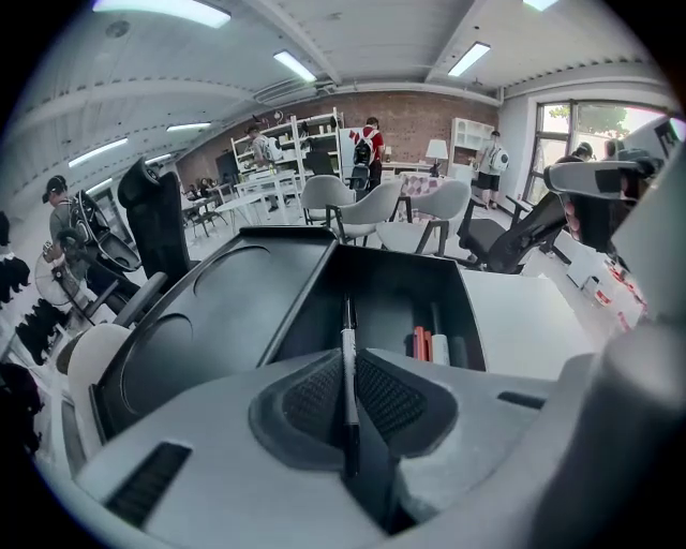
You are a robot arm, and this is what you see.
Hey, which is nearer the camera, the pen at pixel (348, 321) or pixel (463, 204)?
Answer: the pen at pixel (348, 321)
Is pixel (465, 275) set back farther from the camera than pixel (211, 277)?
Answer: yes
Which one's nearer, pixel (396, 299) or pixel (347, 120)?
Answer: pixel (396, 299)
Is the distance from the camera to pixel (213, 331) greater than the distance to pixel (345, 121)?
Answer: no
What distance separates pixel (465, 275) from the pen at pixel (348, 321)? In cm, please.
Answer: 19.8cm
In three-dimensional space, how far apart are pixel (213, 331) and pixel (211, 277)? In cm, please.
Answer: 7.1cm
